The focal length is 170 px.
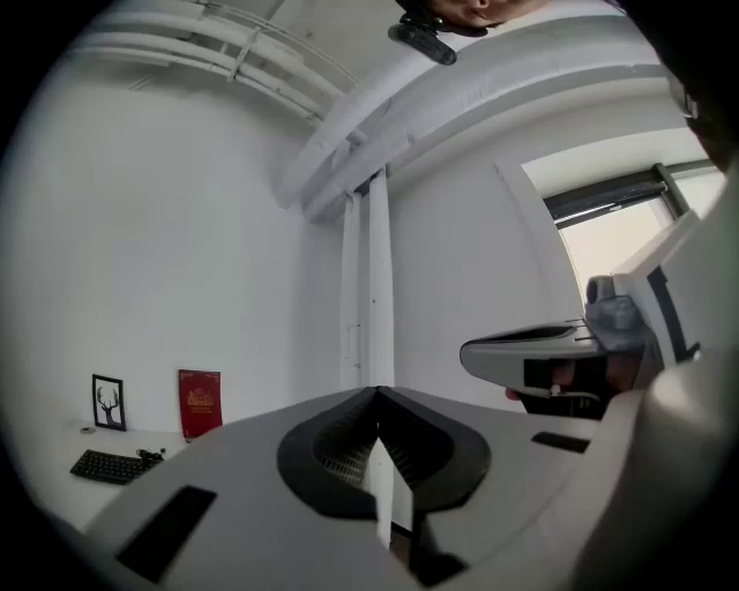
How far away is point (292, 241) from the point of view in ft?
3.155

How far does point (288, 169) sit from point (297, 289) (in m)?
0.895

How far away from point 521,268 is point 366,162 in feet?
2.538

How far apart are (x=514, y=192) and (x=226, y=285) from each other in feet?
4.159

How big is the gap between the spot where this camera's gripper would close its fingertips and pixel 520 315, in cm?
59.1

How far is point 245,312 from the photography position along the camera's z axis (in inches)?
27.91

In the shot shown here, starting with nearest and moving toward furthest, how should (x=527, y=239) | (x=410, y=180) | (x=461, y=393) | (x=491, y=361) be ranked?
(x=491, y=361), (x=527, y=239), (x=461, y=393), (x=410, y=180)

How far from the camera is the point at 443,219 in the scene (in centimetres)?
71.4

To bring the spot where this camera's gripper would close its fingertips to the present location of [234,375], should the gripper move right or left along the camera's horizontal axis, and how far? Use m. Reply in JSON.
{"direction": "left", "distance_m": 0.602}

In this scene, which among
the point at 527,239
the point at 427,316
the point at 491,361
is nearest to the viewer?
the point at 491,361

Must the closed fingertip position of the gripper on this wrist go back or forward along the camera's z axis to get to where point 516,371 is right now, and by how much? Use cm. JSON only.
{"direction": "back", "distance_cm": 3.1}

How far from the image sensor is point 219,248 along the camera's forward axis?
66.2 cm

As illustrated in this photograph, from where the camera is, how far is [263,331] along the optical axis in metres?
0.752

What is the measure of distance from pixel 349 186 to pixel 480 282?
771 mm

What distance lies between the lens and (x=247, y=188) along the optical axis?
793mm

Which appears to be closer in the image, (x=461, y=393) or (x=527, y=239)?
(x=527, y=239)

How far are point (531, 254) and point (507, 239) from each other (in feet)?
0.335

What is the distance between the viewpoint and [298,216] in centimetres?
102.1

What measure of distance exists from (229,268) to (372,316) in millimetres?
710

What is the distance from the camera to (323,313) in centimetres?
101.6

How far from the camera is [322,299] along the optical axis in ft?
3.378

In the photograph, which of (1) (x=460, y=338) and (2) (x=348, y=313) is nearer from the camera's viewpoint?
(1) (x=460, y=338)

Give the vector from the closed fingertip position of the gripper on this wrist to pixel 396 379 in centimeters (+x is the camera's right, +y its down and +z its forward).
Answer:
(11.3, 33.5, 66.1)

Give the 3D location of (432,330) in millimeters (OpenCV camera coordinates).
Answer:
(252, 139, 687)

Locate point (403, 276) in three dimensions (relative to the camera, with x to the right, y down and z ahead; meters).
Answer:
(0.159, -0.100, 0.838)

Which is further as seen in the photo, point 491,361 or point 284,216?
point 284,216

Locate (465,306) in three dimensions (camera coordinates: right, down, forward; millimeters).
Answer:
(355, 36, 604)
